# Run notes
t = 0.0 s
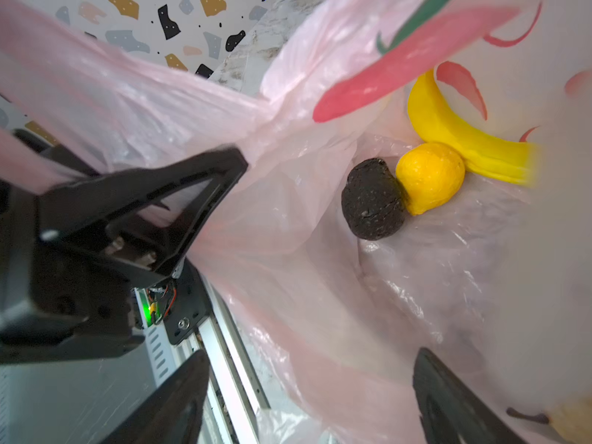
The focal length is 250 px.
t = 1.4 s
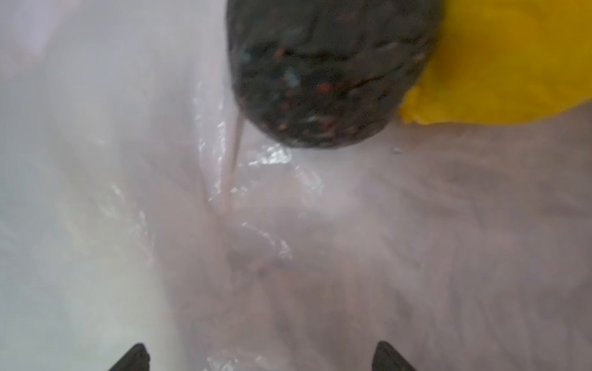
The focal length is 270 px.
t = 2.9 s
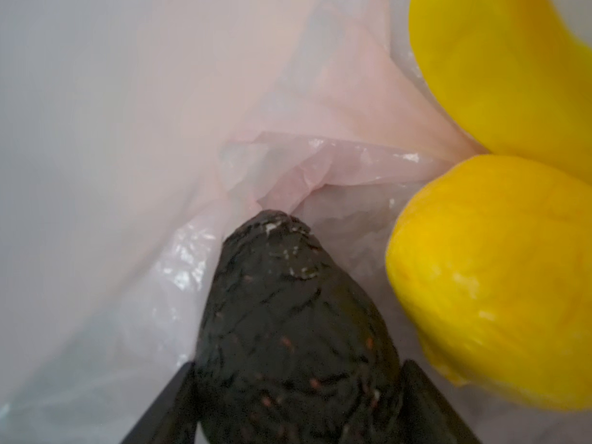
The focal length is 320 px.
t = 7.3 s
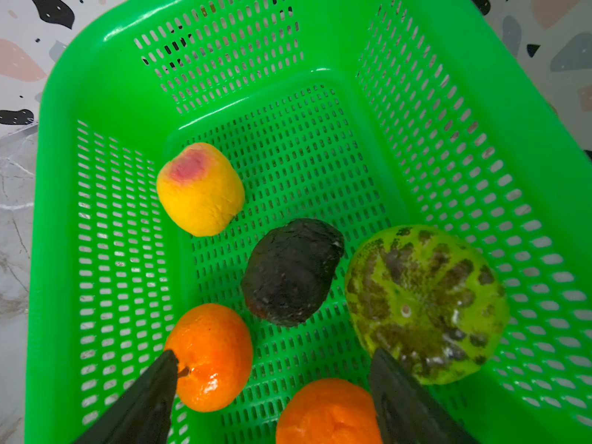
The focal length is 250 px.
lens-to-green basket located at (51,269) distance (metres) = 0.127
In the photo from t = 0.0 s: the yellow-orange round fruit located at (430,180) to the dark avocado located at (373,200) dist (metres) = 0.048
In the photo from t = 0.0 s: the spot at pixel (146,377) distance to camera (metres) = 0.346
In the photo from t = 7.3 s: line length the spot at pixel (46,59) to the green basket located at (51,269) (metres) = 0.286
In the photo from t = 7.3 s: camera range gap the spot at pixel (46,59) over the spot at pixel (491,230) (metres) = 0.121
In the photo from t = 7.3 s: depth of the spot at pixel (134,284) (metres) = 0.170
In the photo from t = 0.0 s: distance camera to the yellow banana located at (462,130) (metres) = 0.209
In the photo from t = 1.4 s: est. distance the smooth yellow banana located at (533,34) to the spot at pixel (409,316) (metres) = 0.089
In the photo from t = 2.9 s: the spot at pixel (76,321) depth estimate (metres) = 0.172
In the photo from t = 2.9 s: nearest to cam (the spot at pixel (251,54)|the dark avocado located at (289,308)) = dark avocado located at (289,308)
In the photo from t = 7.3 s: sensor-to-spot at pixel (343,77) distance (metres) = 0.235
